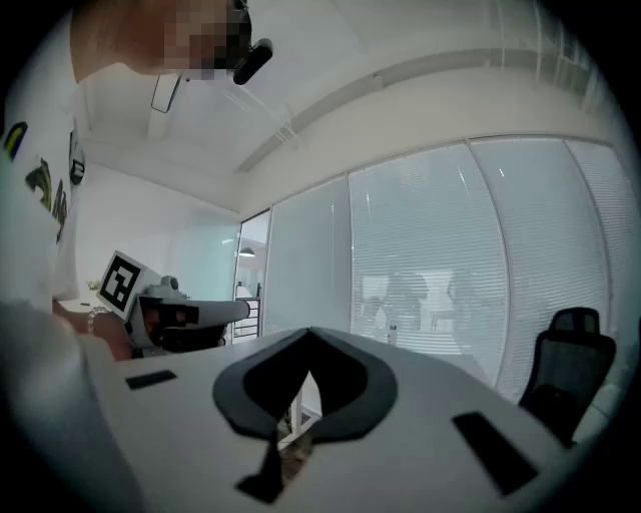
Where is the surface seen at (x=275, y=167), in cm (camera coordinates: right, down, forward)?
(-67.8, -135.0, 210.6)

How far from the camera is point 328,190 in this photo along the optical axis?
1.47 meters

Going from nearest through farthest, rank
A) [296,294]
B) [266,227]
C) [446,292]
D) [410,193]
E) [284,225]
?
1. [446,292]
2. [410,193]
3. [296,294]
4. [284,225]
5. [266,227]

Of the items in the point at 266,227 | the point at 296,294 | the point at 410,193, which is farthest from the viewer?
the point at 266,227

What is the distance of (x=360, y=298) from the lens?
112.9 centimetres

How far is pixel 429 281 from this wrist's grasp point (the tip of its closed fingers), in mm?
1055

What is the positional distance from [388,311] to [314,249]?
838mm

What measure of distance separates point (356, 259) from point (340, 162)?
101.8 centimetres

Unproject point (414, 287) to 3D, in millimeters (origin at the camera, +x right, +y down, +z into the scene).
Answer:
(638, 217, 916)

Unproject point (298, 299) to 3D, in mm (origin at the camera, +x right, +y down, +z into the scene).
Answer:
(-209, 444, 1479)

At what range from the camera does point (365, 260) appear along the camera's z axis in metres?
1.16

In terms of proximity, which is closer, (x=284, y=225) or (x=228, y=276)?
(x=284, y=225)

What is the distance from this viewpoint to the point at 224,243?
7.601 feet

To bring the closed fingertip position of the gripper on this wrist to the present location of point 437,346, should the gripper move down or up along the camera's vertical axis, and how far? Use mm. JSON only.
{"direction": "down", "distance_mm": 541}

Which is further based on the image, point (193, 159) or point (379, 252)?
point (193, 159)

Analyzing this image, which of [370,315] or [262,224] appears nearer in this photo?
[370,315]

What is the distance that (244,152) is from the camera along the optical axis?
7.065 feet

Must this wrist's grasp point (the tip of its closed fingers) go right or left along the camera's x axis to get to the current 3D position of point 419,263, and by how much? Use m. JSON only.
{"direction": "right", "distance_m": 0.681}

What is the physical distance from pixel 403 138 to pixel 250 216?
90.25 inches

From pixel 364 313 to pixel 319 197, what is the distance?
1175 millimetres

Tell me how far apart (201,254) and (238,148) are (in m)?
1.85

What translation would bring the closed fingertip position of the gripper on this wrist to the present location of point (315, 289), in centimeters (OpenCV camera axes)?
(-2.8, 26.3, 127.1)

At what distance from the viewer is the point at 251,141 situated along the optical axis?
6.419 ft

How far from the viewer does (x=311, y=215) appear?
60.84 inches

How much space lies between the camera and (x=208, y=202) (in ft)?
7.17

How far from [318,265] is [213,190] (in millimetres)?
2408

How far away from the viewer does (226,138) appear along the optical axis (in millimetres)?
1831
